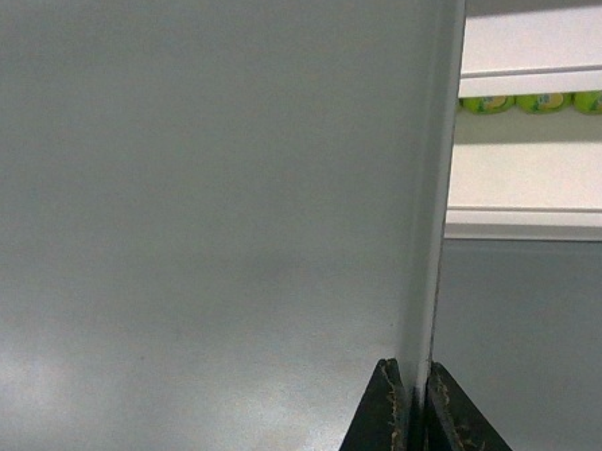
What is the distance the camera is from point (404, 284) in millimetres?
107

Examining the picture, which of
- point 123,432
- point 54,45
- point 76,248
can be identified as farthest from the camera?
point 54,45

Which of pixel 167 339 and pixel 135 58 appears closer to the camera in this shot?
pixel 167 339

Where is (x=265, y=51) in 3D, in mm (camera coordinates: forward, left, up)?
(152, 9, 47)

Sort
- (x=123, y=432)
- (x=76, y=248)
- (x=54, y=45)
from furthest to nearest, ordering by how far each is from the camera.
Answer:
(x=54, y=45) > (x=76, y=248) > (x=123, y=432)

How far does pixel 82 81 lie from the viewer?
180 mm

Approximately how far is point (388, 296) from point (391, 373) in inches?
0.89

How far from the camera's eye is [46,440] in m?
0.131

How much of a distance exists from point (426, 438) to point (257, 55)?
0.111 meters

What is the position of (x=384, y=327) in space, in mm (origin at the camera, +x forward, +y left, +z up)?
(106, -17, -20)

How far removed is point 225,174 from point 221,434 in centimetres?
6.3

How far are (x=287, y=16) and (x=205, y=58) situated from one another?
1.04 inches

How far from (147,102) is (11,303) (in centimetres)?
6.7

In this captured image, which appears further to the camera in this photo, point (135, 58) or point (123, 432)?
point (135, 58)

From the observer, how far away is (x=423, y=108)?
0.122m

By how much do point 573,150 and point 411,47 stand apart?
90.5 centimetres

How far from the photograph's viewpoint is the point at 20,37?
0.668 ft

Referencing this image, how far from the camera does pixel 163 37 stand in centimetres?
17.2

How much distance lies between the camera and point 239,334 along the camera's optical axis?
122mm

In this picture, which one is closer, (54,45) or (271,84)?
(271,84)

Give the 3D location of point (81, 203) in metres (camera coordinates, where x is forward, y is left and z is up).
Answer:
(0.157, 0.061, 0.006)

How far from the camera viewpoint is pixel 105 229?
150mm

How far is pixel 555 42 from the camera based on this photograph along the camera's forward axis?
726 mm
